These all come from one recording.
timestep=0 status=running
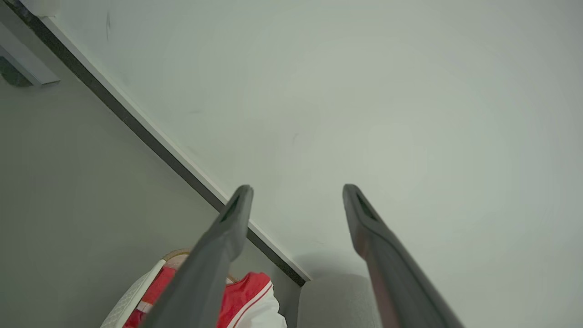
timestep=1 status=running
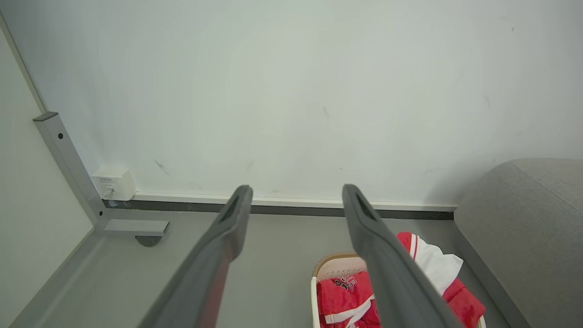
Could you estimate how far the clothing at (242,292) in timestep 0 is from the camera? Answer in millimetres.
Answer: 480 mm
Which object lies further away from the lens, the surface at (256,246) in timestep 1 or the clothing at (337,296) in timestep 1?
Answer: the surface at (256,246) in timestep 1
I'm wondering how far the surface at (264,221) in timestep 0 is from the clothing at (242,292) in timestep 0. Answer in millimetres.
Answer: 305 mm
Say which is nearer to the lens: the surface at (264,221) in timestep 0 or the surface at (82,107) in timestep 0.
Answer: the surface at (82,107) in timestep 0
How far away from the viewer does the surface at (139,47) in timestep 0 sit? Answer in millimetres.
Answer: 522 mm
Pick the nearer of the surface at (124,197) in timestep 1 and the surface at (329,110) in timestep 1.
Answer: the surface at (329,110) in timestep 1
